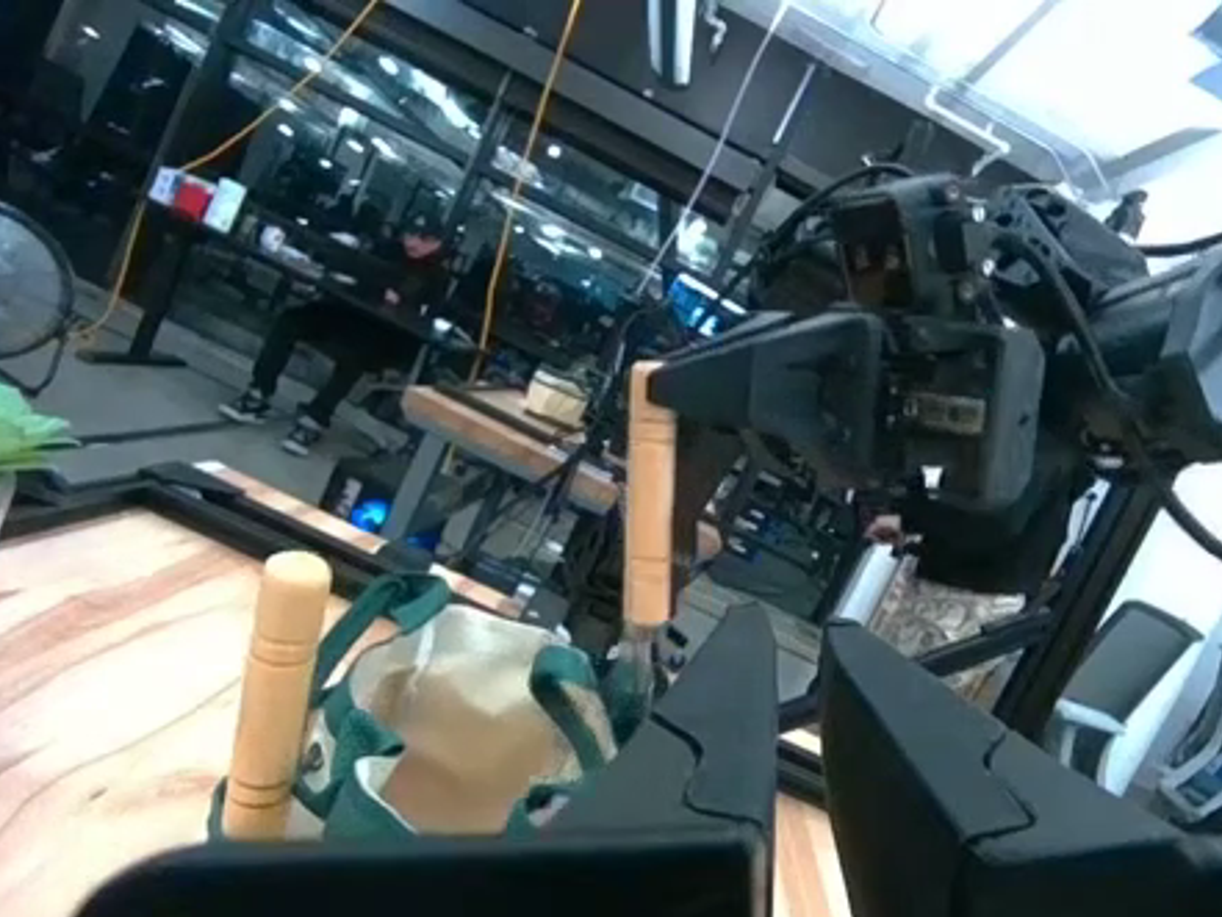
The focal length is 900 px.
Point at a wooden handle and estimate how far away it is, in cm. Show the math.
Location: (652, 419)
Endpoints: (647, 627), (654, 361)
Apparent span = √((654 - 647)² + (627 - 361)²) = 266 px
Physical span ≈ 8.7 cm
Distance = focal length × physical span / apparent span = 900 × 8.7 / 266 = 29.4 cm
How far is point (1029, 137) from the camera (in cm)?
409.9
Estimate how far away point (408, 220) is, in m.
3.962
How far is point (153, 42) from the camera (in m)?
3.838
